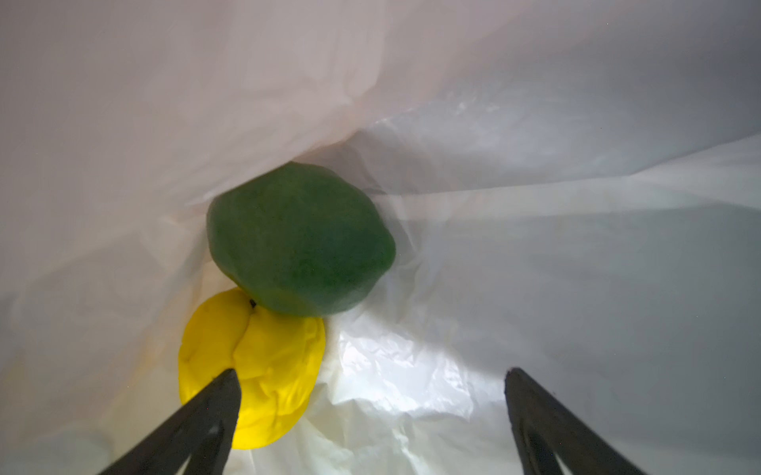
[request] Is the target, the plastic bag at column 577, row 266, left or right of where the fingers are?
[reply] Right.
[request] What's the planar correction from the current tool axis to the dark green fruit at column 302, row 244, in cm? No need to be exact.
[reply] Left by 3 cm; up by 3 cm.
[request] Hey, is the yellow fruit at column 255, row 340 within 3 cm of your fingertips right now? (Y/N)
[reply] N.
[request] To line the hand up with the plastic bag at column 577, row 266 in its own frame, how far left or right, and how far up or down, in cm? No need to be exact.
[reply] Right by 8 cm; up by 3 cm.
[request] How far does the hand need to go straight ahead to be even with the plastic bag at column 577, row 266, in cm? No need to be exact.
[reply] 3 cm.
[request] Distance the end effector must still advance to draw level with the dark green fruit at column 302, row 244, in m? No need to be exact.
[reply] 0.04 m.
